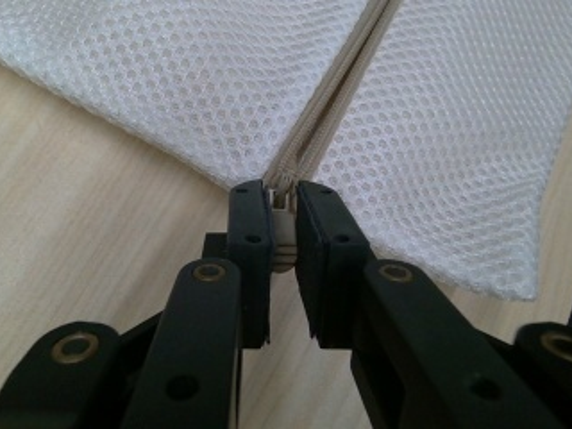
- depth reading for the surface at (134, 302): 115 mm
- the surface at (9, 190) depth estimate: 113 mm
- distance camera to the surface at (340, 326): 84 mm
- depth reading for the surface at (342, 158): 129 mm
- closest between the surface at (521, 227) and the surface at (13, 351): the surface at (13, 351)
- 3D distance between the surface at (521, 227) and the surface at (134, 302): 135 mm
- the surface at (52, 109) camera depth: 122 mm
